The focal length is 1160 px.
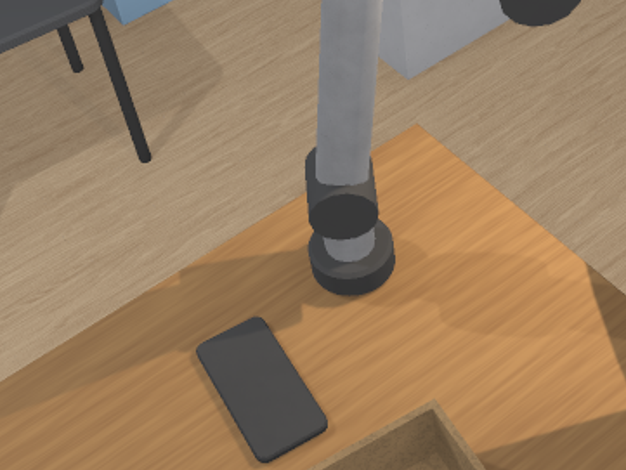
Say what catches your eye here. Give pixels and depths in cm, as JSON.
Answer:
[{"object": "phone", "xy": [262, 389], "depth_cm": 106.5}]

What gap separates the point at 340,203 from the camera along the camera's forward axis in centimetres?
103.2

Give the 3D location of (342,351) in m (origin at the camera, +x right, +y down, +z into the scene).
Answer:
(0.028, 0.108, 1.089)

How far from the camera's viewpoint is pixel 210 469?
103.0cm

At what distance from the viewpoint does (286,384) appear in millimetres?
1065

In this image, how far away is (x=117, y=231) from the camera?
2.506m

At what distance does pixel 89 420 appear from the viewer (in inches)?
42.52

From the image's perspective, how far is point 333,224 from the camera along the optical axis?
3.454 ft

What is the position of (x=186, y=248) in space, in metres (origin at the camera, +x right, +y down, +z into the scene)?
(-0.261, 0.028, 2.449)

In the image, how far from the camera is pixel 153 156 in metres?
2.637

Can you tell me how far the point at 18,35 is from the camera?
2.242 m
